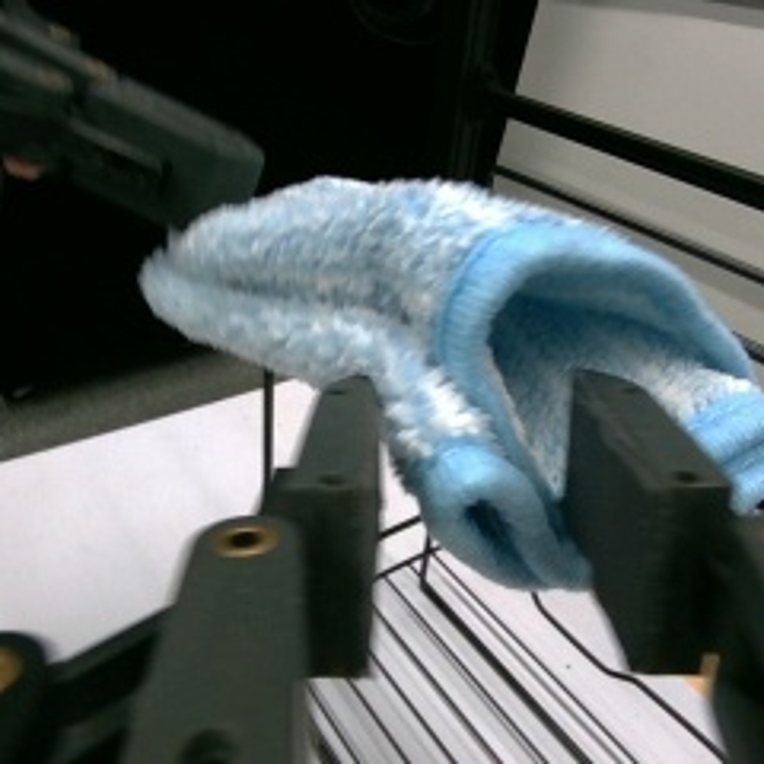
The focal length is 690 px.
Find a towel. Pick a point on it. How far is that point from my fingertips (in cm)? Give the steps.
Where the fingertips would meet: pixel (470, 421), depth ≈ 11.2 cm
Towel: pixel (428, 284), depth ≈ 12.2 cm
Ahead = object depth - fingertip depth = 12.2 - 11.2 = 1.0 cm
Right of the fingertips ≈ -0.7 cm
Down from the fingertips ≈ -2.3 cm
Total distance = sqrt(ahead^2 + right^2 + down^2) = sqrt(1.0^2 + (-0.7)^2 + (-2.3)^2) = 2.6 cm
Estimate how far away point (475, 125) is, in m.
1.445
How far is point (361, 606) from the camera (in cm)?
7.8
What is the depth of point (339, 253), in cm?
13.7
